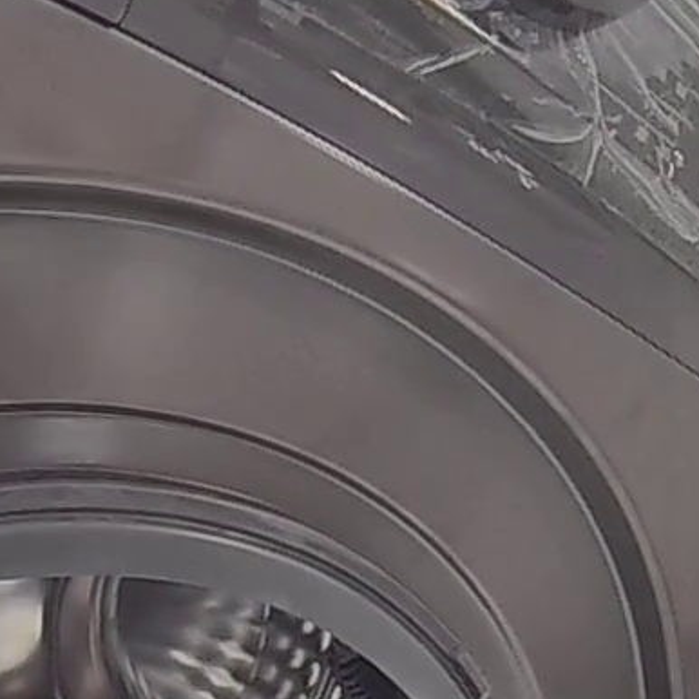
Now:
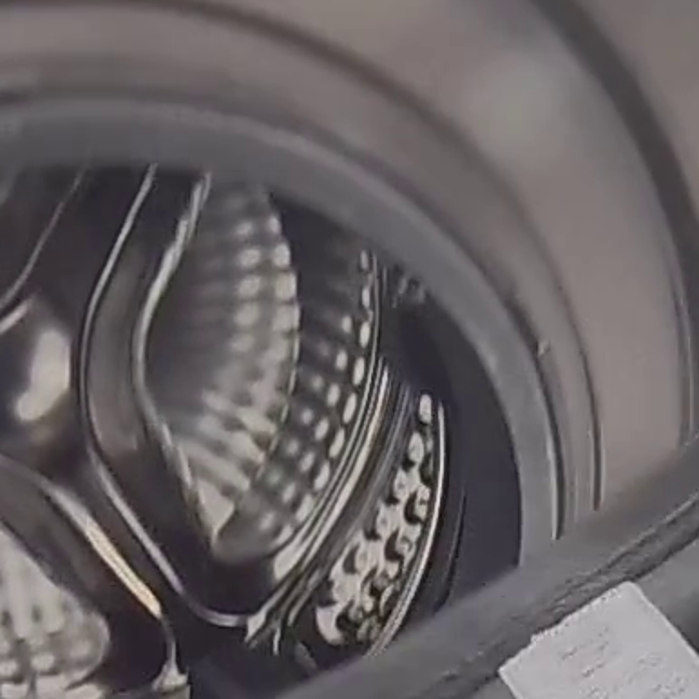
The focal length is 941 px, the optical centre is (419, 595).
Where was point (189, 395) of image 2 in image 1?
[161, 646]
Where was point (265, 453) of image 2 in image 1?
[238, 695]
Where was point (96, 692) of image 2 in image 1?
out of view
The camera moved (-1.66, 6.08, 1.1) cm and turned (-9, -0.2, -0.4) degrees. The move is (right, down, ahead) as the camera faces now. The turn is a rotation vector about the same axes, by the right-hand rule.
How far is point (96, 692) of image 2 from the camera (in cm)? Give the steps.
In image 1: out of view, so can't triangulate
Depth ≈ 60.1 cm
